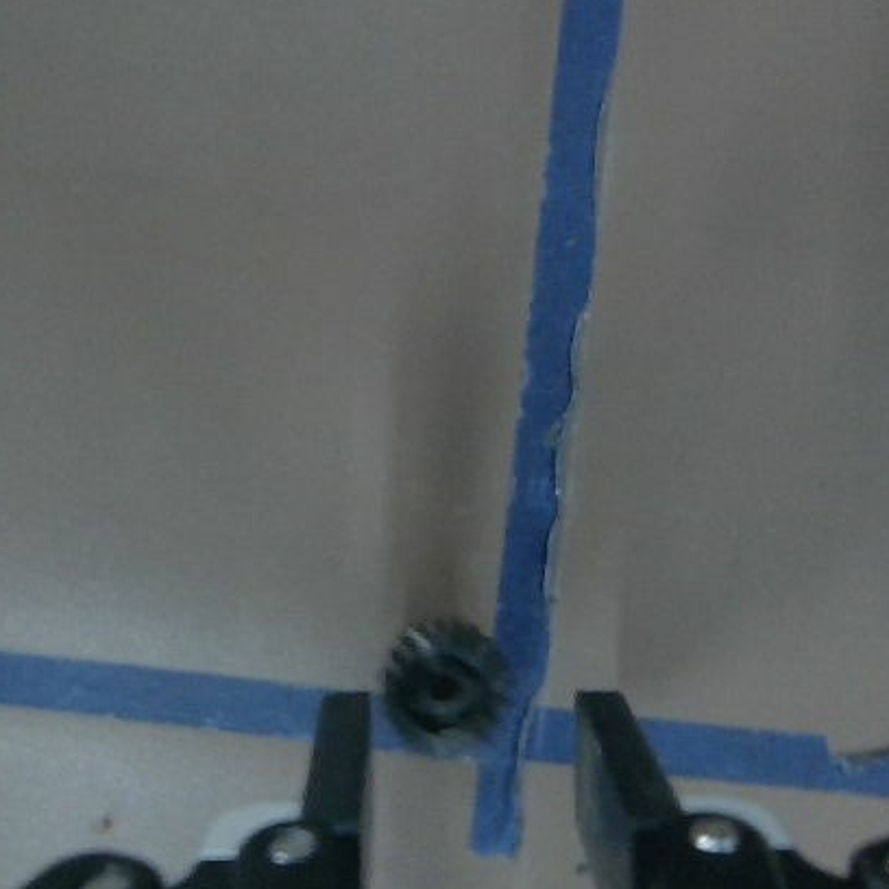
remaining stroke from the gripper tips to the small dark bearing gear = 0.012 m
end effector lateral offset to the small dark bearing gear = left by 0.003 m
